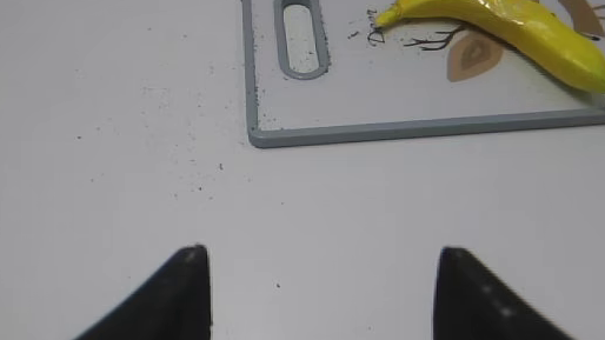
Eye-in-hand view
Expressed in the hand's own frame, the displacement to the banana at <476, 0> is 12.7 centimetres to the right, 1.3 centimetres up and 37.6 centimetres forward.
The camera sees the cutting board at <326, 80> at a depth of 45.8 centimetres.
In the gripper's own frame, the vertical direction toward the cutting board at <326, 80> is down.
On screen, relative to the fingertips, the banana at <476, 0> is higher.
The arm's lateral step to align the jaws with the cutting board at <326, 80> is 0.7 centimetres to the right.
